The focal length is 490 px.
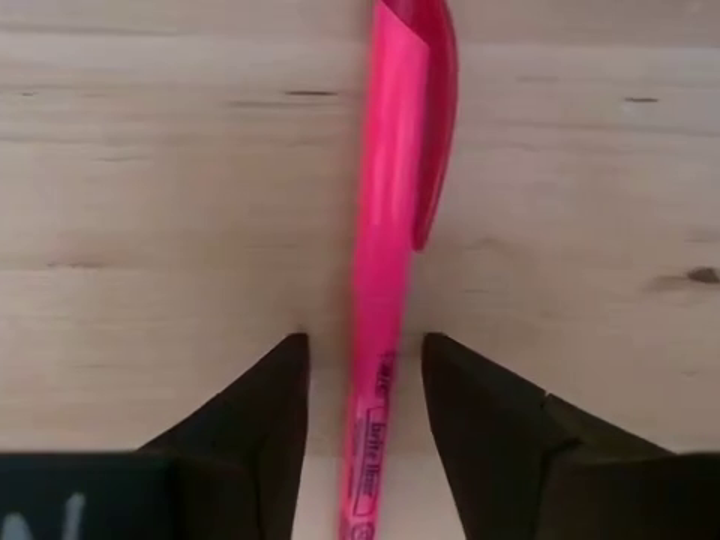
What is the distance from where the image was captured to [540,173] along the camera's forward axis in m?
0.111

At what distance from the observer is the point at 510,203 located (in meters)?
0.112

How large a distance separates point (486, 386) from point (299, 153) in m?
0.060

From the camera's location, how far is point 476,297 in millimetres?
116

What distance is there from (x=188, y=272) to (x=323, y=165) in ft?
0.125

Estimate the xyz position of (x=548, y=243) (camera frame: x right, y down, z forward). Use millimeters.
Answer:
(43, -6, 115)

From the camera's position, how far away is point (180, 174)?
0.102m

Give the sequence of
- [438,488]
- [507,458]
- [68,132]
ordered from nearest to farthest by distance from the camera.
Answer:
[507,458] → [68,132] → [438,488]

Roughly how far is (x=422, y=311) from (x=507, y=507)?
51 mm

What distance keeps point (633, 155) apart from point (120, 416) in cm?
13.3

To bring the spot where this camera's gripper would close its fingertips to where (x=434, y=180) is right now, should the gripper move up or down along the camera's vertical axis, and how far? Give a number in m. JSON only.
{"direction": "up", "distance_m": 0.039}

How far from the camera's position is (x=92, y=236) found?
10.2cm

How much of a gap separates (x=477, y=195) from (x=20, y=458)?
0.320 ft

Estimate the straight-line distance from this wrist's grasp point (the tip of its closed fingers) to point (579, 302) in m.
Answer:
0.052

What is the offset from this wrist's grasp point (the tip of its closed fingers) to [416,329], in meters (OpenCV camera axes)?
(0.011, -0.006, 0.005)

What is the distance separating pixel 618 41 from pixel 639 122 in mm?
18

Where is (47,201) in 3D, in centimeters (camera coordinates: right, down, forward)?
(-6.7, -1.5, 9.9)

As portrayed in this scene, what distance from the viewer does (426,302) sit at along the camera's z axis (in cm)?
11.4

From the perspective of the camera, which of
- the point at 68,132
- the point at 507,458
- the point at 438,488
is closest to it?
the point at 507,458

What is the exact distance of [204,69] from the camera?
0.322 ft

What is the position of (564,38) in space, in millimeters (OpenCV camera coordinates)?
(43, -49, 106)

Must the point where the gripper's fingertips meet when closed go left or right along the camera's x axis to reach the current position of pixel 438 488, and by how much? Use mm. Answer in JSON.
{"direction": "right", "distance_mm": 18}

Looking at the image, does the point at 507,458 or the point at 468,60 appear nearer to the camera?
the point at 507,458

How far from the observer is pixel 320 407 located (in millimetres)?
116

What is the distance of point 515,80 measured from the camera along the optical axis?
0.350ft

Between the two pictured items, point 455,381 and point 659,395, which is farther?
point 659,395

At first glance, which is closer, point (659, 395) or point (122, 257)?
point (122, 257)
